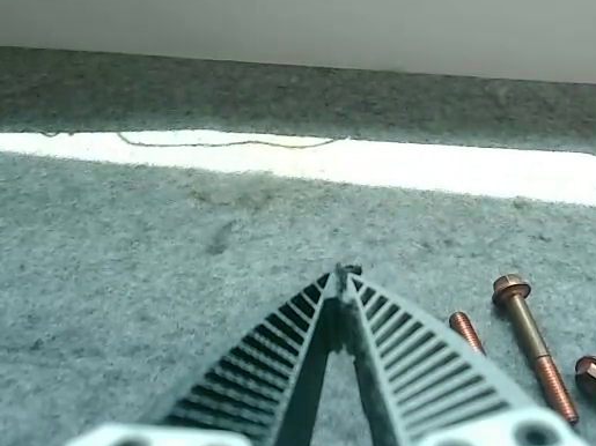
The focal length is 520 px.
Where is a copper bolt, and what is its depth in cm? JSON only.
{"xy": [510, 288], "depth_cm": 26.8}
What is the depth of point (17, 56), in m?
0.444
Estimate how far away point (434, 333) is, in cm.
10.2
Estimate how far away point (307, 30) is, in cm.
44.8
